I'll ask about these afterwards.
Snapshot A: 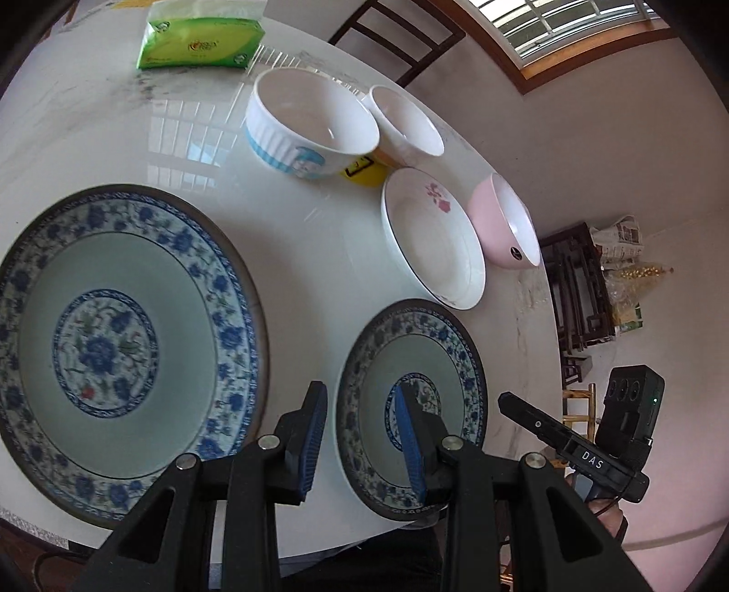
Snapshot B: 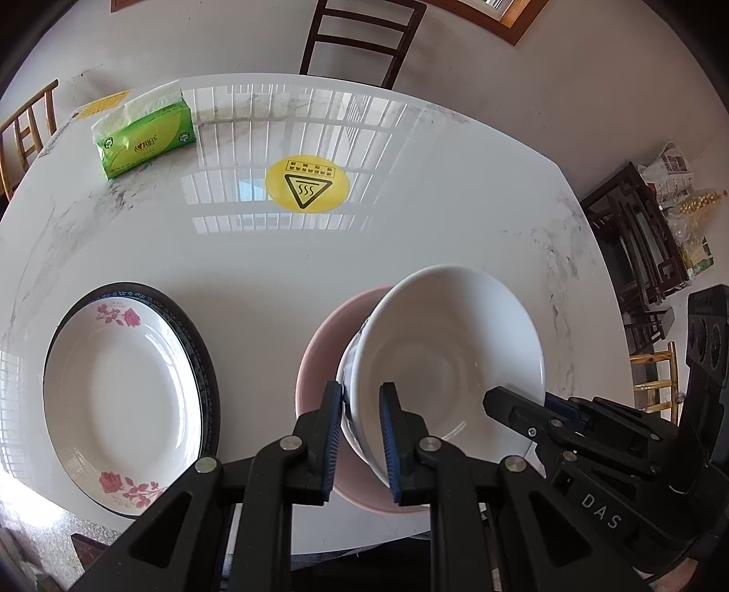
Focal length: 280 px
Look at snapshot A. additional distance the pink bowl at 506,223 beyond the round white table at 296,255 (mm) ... 88
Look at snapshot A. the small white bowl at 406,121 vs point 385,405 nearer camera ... point 385,405
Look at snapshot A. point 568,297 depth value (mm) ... 1834
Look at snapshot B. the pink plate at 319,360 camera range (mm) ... 152
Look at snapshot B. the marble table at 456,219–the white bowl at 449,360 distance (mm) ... 242
